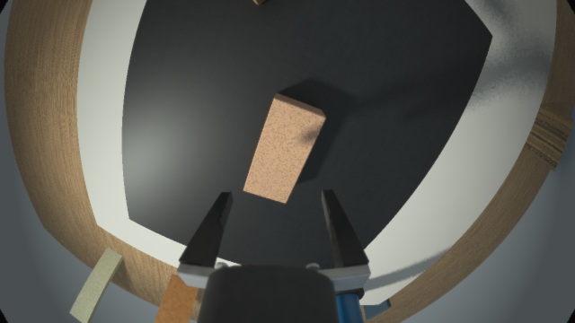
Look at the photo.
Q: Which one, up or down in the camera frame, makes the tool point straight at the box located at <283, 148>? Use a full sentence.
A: To point right at the box located at <283, 148>, the image-frame shift for the gripper is up.
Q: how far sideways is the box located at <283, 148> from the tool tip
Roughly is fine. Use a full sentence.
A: The lateral move that lines the hand up with the box located at <283, 148> is 4 millimetres right.
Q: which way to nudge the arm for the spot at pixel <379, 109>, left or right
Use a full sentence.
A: Compared with the jaws, the spot at pixel <379, 109> is off to the right.
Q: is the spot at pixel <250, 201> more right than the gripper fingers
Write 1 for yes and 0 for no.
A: 0
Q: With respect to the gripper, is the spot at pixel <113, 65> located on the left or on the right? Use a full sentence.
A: With the gripper as reference, the spot at pixel <113, 65> sits to the left.
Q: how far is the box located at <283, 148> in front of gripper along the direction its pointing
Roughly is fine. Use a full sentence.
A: To be level with the box located at <283, 148>, the gripper must still advance 45 millimetres.
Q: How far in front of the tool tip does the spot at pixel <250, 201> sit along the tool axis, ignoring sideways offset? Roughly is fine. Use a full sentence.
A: Only counting the approach direction, the spot at pixel <250, 201> is forward of the fingertip plane by 71 millimetres.
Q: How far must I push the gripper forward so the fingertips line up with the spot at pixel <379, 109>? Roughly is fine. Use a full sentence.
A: Along the tool axis, the spot at pixel <379, 109> sits beyond the tool tip by 72 millimetres.
